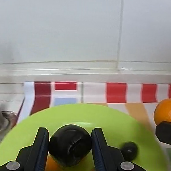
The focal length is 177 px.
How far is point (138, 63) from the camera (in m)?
0.328
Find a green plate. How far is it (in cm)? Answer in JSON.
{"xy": [146, 131], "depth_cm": 23.4}
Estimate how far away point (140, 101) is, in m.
0.323
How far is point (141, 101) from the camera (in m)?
0.322
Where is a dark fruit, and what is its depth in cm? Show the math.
Location: (70, 149)
Edge pixels: (54, 160), (85, 129)
Size in the image = sqrt((85 - 54)^2 + (160 - 129)^2) = 44 px
Actual size: about 3.0 cm
Depth = focal length * actual size / size in the image = 177 * 3.0 / 44 = 12.1 cm
